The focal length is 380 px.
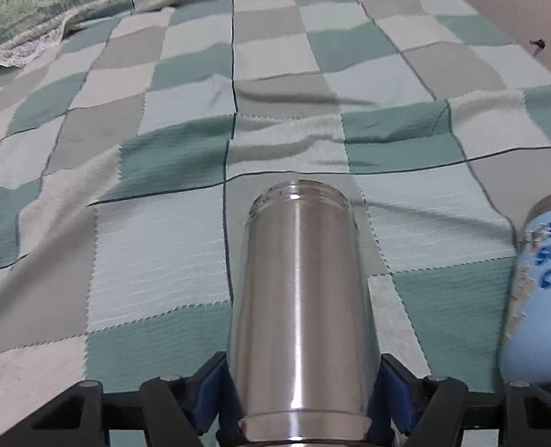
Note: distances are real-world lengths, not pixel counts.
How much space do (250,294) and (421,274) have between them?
0.130m

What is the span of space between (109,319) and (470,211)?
0.851ft

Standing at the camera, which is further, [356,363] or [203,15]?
[203,15]

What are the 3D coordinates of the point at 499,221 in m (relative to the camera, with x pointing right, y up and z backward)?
(0.161, 0.005, -0.241)

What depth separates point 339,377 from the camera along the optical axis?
0.110 meters

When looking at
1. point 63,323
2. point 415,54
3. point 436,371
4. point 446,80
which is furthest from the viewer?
point 415,54

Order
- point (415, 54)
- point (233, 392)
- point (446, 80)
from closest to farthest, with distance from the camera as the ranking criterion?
point (233, 392) < point (446, 80) < point (415, 54)

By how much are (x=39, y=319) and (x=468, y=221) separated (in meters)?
0.311

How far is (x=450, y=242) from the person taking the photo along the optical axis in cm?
23.6

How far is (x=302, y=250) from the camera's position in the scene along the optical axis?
151 millimetres

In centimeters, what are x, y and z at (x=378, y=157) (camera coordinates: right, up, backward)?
(8.2, 5.5, -29.7)

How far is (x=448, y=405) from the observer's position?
0.250ft

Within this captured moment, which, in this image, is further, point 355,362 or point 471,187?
point 471,187

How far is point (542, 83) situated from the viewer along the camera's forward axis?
1.136ft

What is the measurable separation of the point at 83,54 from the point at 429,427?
61.7 cm

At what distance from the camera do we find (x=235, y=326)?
0.138 m

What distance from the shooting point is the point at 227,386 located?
118 mm

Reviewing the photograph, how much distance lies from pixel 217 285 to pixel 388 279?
10.6cm

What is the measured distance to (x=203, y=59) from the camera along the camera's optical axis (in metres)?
0.431

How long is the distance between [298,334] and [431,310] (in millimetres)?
122

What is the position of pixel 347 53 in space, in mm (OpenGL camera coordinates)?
(81, 205, -417)

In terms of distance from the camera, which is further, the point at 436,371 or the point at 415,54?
the point at 415,54

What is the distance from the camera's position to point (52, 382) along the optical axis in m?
0.195
